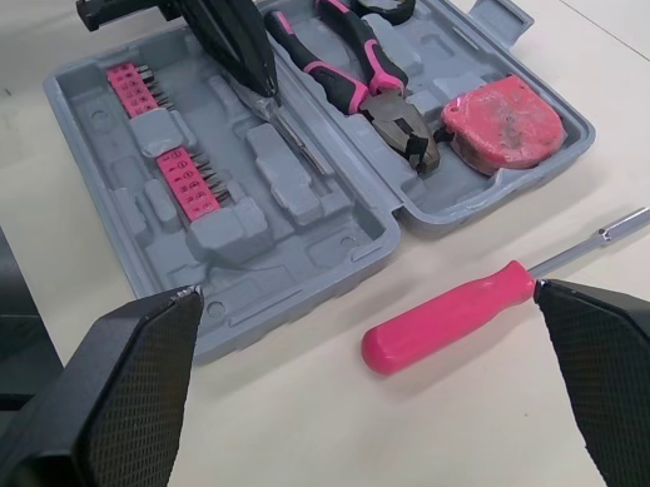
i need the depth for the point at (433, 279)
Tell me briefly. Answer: Somewhere near 23.1 cm.
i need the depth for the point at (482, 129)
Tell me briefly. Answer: Somewhere near 25.9 cm.
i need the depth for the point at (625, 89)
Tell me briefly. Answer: Somewhere near 30.7 cm.
